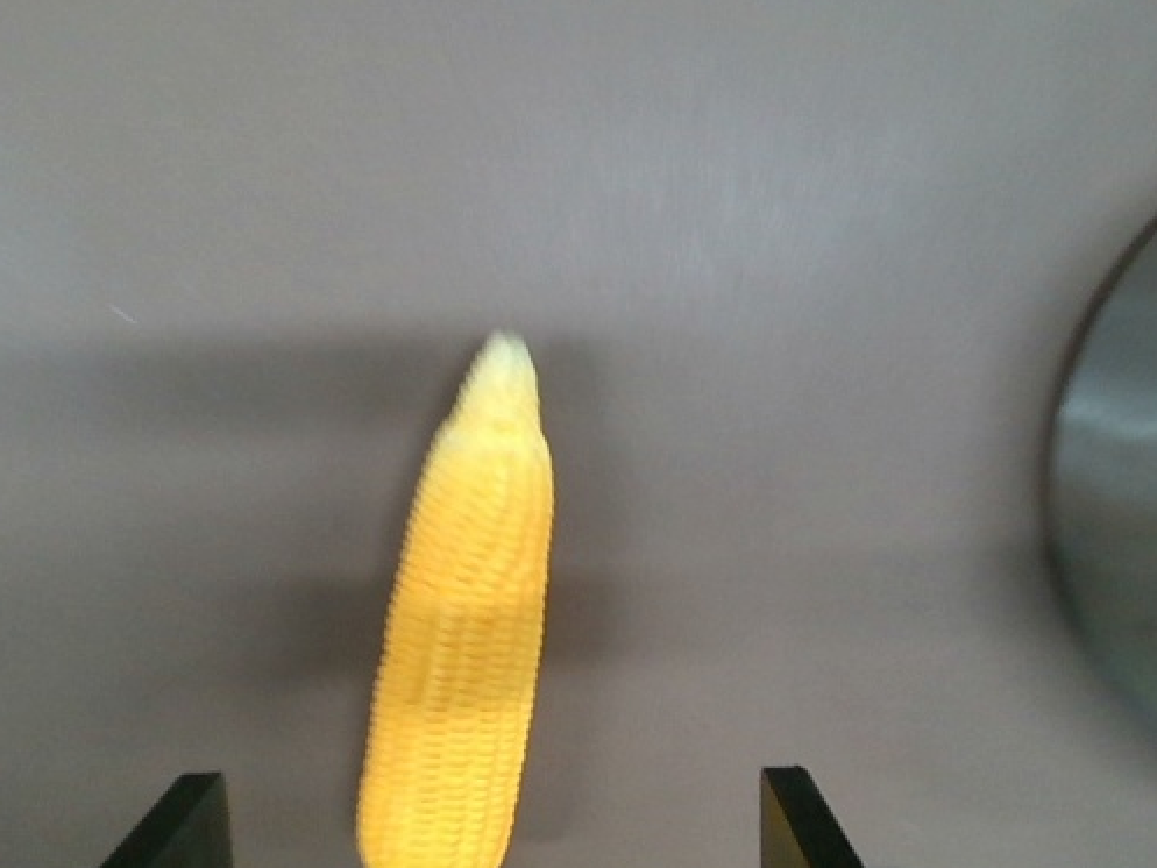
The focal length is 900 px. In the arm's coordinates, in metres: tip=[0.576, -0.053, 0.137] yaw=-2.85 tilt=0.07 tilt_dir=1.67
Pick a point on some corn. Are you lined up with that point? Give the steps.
Corn: pixel (455, 682)
Where the gripper would land: (521, 598)
Gap right in the image ≈ -0.020 m
Gap up in the image ≈ -0.024 m
Image right, in the arm's axes = (cos(yaw), sin(yaw)) = (cos(-2.85), sin(-2.85)) = (-0.958, -0.287)
Image up, in the arm's axes = (-sin(yaw), cos(yaw)) = (0.287, -0.958)
Move = gap right × image right + gap up × image up = -0.020 × (-0.958, -0.287) + (-0.024) × (0.287, -0.958) = (0.012, 0.029) m
Target = tip + move = (0.576, -0.053) + (0.012, 0.029) = (0.588, -0.024) m
Distance to move = √(0.012² + 0.029²) = 0.031 m
Lined up (within 0.02 m)? 0.031 ≥ 0.02, so no
